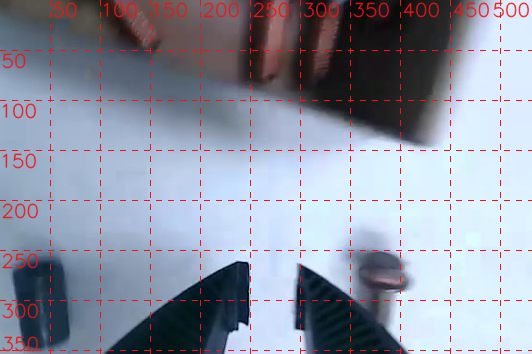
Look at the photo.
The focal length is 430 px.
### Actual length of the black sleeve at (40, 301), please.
3.5 cm

